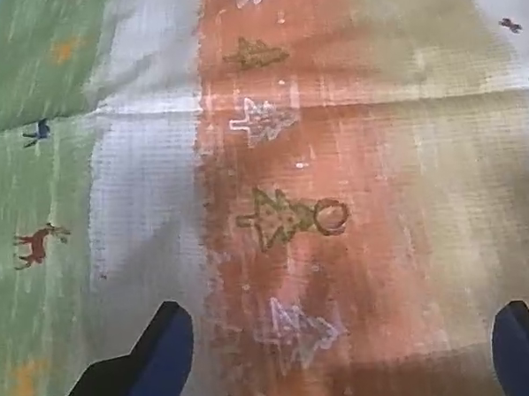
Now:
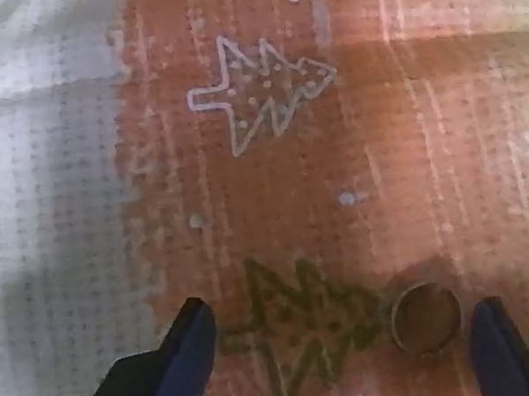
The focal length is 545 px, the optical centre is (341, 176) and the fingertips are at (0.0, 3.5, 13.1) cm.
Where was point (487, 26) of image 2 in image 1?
[375, 99]
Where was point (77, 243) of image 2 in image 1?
[170, 181]
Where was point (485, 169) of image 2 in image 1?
[365, 157]
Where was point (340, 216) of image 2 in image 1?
[297, 171]
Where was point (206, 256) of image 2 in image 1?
[234, 186]
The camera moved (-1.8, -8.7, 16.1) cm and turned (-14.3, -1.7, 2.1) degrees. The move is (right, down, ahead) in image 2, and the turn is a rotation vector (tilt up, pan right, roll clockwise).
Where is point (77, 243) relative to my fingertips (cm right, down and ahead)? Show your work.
Same point in image 1: (170, 181)
Lens distortion: large, but it mostly cancels out here
With the camera's turn undone = (170, 181) rotated by (14.3, 1.7, -2.1) degrees = (181, 49)
Disparity in y = 49 - 243 = -194 px
Pixels from centre = 49 - 176 = -127 px
Depth = (focal length · move down - pixels from centre · move ahead) / disparity = (545 · (-8.7) - (-127) · 16.1) / (-194) = (-4741.5 - (-2044.7)) / (-194) = -2696.8 / (-194) = 13.9 cm
Right of the camera ≈ -7.4 cm
Down from the camera ≈ 1.9 cm
Offset = (right, down, depth) - fingertips = (-7.4, 1.9, 13.9) - (0.0, 3.5, 13.1) = (-7.4, -1.6, 0.8) cm
Between the fingers? no
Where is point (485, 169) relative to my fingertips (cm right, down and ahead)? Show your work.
Same point in image 1: (365, 157)
Lens distortion: small
With the camera's turn undone = (365, 157) rotated by (14.3, 1.7, -2.1) degrees = (379, 15)
Disparity in y = 15 - 169 = -154 px
Pixels from centre = 15 - 176 = -161 px
Depth = (focal length · move down - pixels from centre · move ahead) / disparity = (545 · (-8.7) - (-161) · 16.1) / (-154) = (-4741.5 - (-2592.1)) / (-154) = -2149.4 / (-154) = 14.0 cm
Right of the camera = (x - centre x) · depth / focal length = (485 - 341) · 14.0 / 545 = 3.7 cm
Down from the camera = (y - centre y) · depth / focal length = (169 - 176) · 14.0 / 545 = -0.2 cm
Offset = (right, down, depth) - fingertips = (3.7, -0.2, 14.0) - (0.0, 3.5, 13.1) = (3.7, -3.7, 0.9) cm
Between the fingers? no
